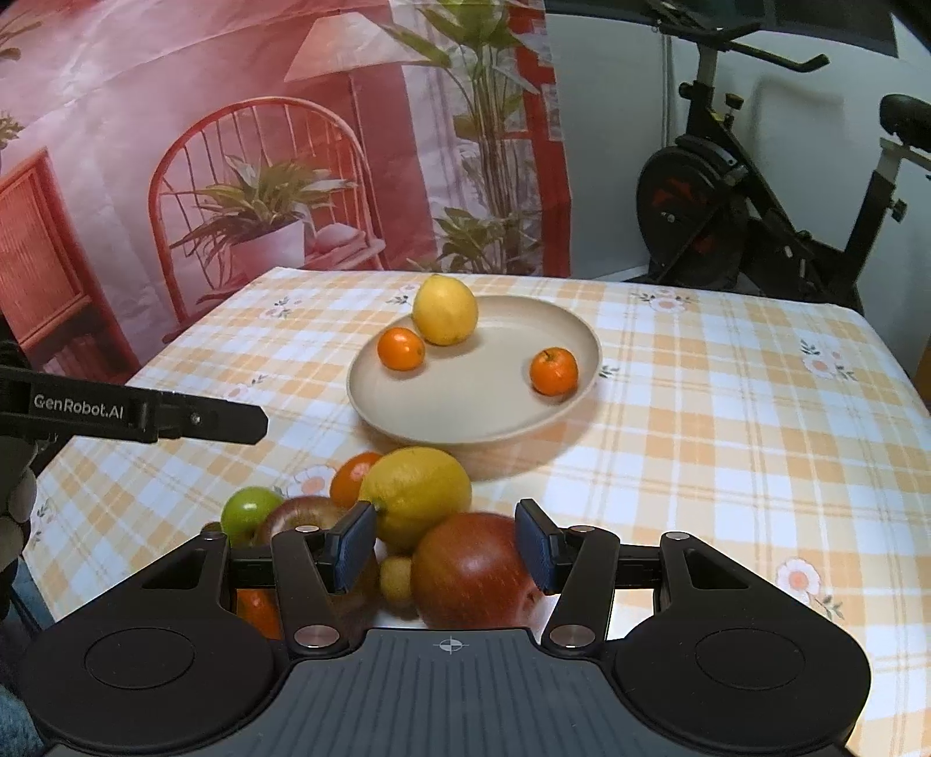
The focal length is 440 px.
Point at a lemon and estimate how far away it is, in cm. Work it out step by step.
Location: (444, 314)
Endpoints: (437, 345), (454, 277)
Size in the image = sqrt((454 - 437)^2 + (345 - 277)^2) = 70 px
Real size ≈ 6.0 cm
Depth = focal length * real size / size in the image = 440 * 6.0 / 70 = 37.7 cm
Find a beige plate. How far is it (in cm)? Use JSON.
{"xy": [470, 392], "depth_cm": 32.9}
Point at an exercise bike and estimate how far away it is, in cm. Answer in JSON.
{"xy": [713, 222], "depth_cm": 99.3}
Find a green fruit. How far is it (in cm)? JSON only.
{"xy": [250, 505], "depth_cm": 22.1}
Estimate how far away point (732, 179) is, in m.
0.840
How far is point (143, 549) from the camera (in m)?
0.258
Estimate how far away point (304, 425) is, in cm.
33.9
